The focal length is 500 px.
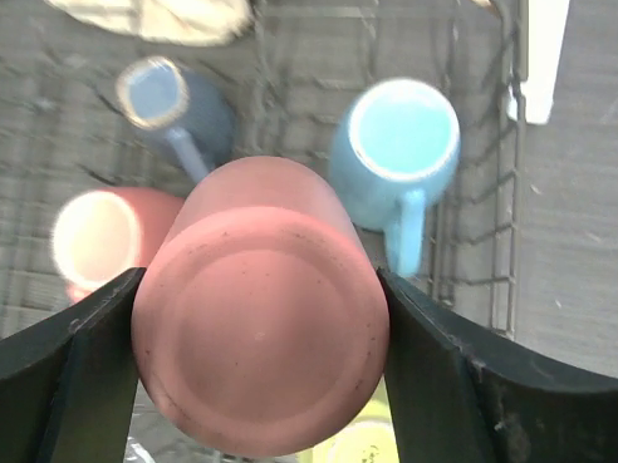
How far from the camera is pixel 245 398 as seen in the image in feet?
0.37

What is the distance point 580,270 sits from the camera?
13.95 inches

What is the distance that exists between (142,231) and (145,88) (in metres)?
0.10

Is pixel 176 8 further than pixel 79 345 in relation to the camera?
Yes

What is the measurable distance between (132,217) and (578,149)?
31.1 centimetres

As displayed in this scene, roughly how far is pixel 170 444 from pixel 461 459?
262mm

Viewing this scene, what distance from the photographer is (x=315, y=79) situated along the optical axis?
0.39 metres

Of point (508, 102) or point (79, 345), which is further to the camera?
point (508, 102)

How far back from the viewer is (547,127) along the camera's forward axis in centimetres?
37.0

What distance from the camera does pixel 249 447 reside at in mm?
115

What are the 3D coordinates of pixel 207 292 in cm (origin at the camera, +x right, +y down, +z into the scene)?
(-2.3, 1.4, 10.9)

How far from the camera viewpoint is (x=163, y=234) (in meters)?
0.28

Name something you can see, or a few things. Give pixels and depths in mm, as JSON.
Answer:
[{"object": "light blue ceramic mug", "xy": [395, 156], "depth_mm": 265}]

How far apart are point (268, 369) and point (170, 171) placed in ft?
1.01

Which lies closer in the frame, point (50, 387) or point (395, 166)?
point (50, 387)

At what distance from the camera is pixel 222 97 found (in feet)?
1.18

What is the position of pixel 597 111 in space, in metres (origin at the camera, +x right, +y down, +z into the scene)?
(0.207, -0.087, 0.369)

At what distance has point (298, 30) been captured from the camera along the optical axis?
39.9cm
